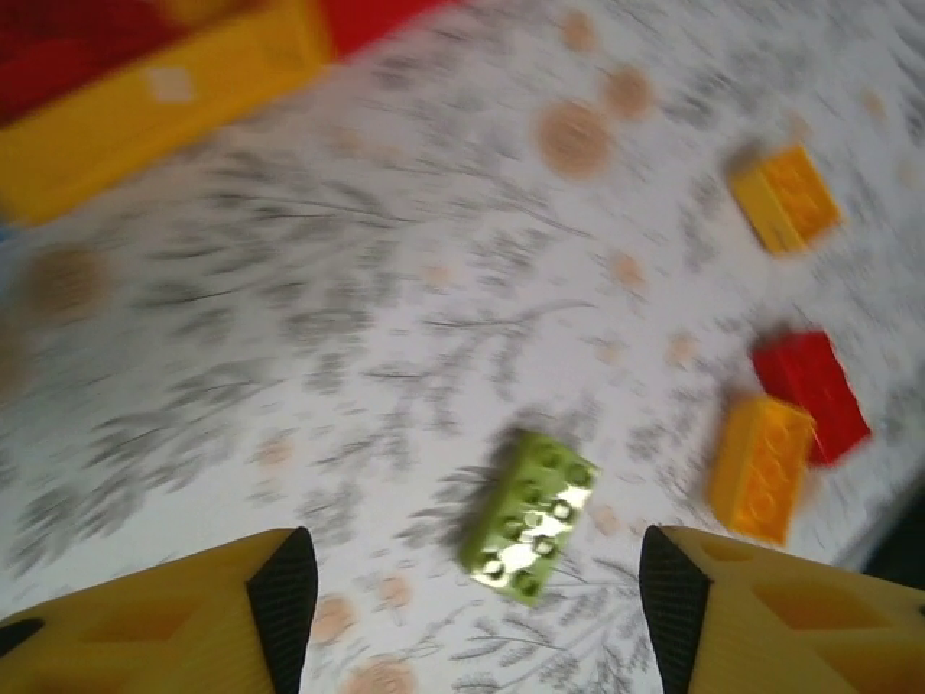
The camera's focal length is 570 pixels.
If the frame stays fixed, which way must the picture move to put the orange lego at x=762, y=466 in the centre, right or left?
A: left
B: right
A
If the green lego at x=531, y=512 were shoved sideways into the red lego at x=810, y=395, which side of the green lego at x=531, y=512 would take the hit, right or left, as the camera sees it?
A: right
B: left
A
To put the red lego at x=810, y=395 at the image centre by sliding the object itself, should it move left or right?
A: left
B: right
A
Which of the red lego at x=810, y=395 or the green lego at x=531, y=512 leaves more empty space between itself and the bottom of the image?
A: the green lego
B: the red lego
B
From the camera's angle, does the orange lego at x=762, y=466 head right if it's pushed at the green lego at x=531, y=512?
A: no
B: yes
A
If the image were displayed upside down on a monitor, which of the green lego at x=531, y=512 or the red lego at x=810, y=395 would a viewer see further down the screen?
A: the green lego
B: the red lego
B
